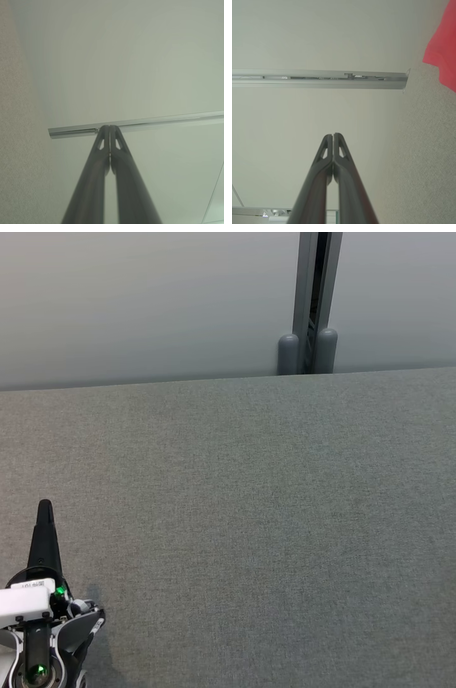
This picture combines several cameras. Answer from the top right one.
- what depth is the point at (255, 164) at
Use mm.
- 847 mm
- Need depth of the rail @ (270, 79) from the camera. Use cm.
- 64.0 cm
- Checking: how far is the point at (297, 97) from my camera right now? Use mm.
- 671 mm
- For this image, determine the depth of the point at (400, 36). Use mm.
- 616 mm
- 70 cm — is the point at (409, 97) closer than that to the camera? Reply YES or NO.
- YES
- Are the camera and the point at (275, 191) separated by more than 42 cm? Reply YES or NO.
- YES
